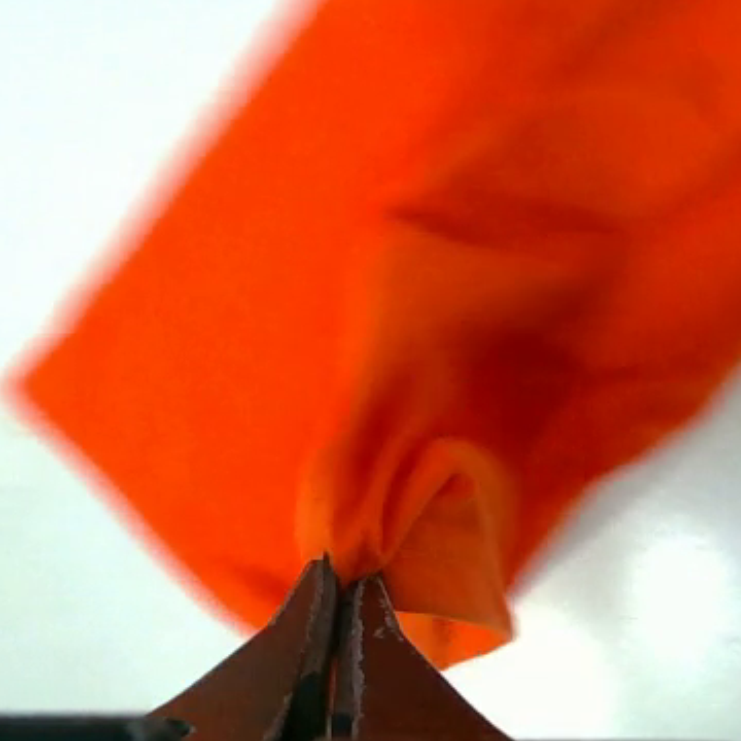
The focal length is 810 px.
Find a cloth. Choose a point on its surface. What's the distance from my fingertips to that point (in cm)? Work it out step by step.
Where the fingertips would meet: pixel (347, 582), depth ≈ 14.9 cm
Cloth: pixel (495, 225), depth ≈ 28.2 cm
Forward = object depth - fingertip depth = 28.2 - 14.9 = 13.3 cm
Right of the fingertips ≈ 4.6 cm
Down from the fingertips ≈ -10.9 cm
Straight-line distance = sqrt(forward^2 + right^2 + down^2) = sqrt(13.3^2 + 4.6^2 + (-10.9)^2) = 17.8 cm
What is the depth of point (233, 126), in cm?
29.6
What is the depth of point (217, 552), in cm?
33.3
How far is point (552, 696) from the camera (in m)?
0.336
